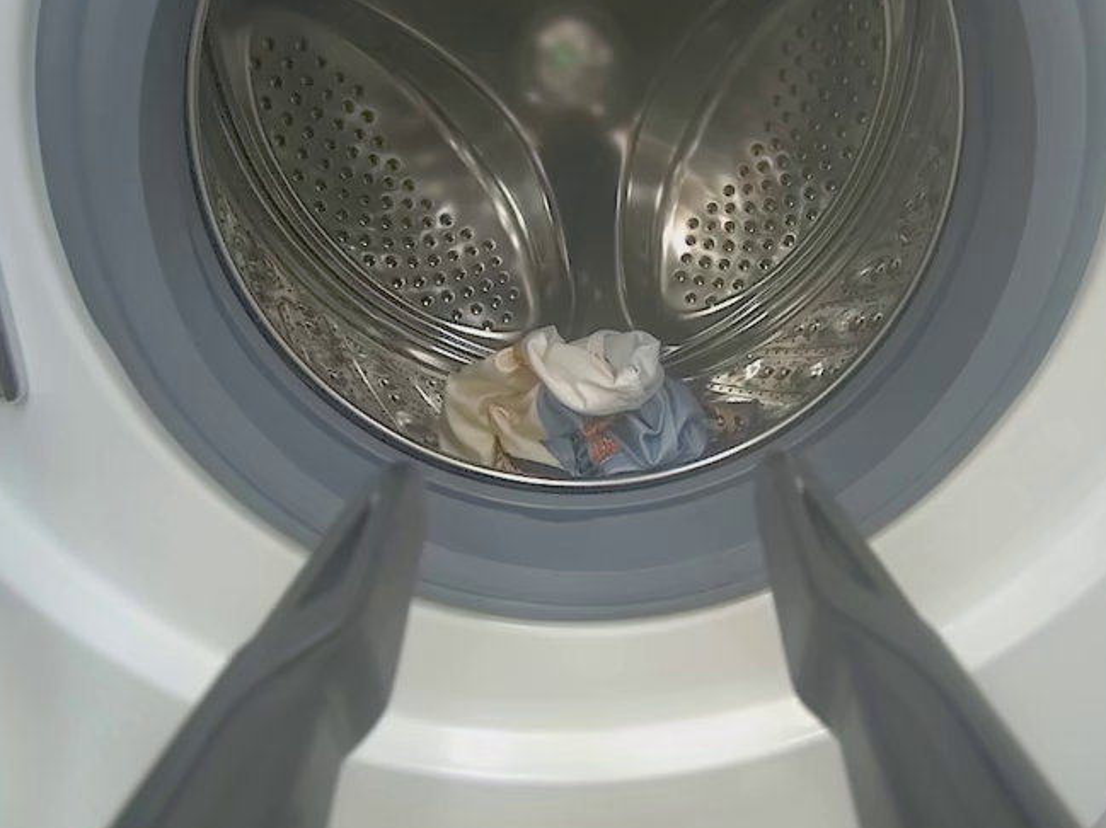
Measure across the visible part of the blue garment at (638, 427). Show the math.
True span ≈ 8.4 cm
Edges: (547, 435), (707, 422)
Span in pixels = sqrt((707 - 547)^2 + (435 - 422)^2) = 161 px
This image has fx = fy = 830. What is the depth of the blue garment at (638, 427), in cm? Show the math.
Distance = focal length * true span / span in pixels = 830 * 8.4 / 161 = 43.3 cm
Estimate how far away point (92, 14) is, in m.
0.218
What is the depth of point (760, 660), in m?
0.368
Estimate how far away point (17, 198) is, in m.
0.242
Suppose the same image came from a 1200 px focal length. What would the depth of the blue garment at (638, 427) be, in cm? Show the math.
Distance = focal length * true span / span in pixels = 1200 * 8.4 / 161 = 62.6 cm
